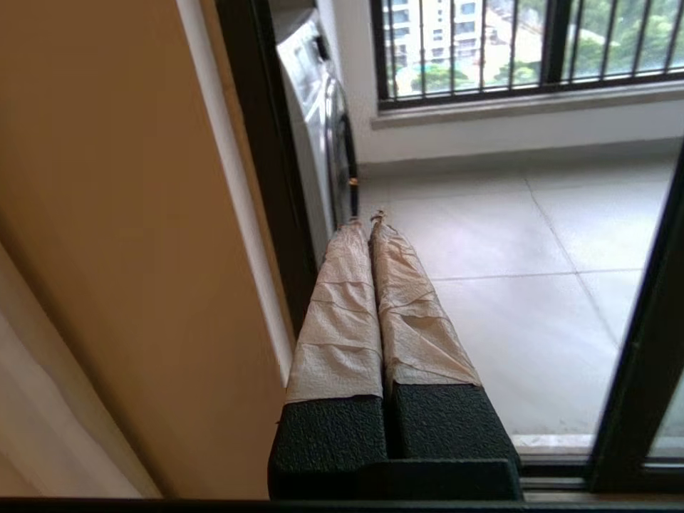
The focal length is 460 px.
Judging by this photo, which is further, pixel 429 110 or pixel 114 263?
pixel 429 110

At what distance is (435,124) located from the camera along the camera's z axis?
2.119 meters

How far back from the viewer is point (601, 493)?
3.057 ft

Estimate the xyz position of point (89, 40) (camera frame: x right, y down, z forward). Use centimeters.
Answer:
(-22.6, -19.3, 40.3)

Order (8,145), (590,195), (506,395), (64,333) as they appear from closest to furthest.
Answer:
1. (8,145)
2. (64,333)
3. (506,395)
4. (590,195)

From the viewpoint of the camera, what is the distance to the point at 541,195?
1876mm

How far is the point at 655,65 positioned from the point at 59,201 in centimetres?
240.0

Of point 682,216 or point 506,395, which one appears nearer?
point 682,216

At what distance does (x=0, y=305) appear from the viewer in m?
0.497

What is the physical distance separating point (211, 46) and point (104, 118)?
0.422 ft

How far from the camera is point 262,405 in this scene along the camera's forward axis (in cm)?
68.4

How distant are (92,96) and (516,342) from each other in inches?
47.49

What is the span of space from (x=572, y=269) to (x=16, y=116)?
5.012 ft

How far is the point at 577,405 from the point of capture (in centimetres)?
113.4

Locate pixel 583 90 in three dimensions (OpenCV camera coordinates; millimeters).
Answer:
(1070, -735, 2080)

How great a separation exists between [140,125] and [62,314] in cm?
32.2

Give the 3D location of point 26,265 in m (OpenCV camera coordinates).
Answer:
(-0.399, 0.011, 0.562)

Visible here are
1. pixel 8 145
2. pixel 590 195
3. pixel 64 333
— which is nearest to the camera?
pixel 8 145

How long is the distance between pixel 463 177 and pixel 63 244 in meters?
1.780

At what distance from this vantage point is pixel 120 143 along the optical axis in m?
0.458

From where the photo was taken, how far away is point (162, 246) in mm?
528

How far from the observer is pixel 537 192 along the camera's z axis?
189.6 cm

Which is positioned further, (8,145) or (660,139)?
(660,139)
